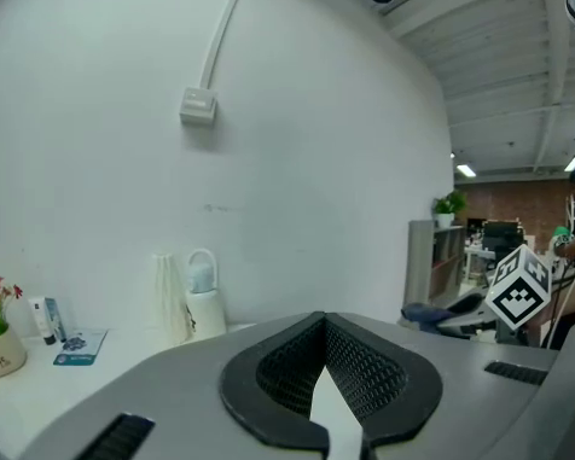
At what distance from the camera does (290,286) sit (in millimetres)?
591

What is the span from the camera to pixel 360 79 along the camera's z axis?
66.5 centimetres

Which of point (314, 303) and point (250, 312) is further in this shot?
point (314, 303)

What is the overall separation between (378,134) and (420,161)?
0.466 m

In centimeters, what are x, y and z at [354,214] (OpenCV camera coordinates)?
(26.5, -6.3, 69.1)

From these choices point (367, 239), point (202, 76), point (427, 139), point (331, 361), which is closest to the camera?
point (331, 361)

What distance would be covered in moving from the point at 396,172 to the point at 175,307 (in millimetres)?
1029

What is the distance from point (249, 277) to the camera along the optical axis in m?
0.532

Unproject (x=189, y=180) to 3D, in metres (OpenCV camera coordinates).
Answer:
(-0.255, -0.124, 0.445)

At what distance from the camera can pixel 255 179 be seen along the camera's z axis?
0.518 meters

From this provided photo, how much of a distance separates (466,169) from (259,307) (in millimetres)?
4996

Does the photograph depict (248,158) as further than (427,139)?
No

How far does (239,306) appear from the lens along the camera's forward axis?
52.4 centimetres

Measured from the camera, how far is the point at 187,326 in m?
0.394

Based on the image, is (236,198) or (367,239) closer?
(236,198)

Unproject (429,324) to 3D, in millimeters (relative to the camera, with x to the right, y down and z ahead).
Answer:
(249, 176, 249)

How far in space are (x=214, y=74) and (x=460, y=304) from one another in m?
0.823

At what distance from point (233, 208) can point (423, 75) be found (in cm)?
183.3

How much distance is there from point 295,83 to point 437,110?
149.1 centimetres

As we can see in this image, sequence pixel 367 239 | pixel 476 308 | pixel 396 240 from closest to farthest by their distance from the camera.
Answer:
pixel 476 308
pixel 367 239
pixel 396 240

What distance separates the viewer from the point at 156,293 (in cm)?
35.5

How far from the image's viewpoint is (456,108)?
4.839 feet

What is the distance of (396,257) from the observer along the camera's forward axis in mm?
850
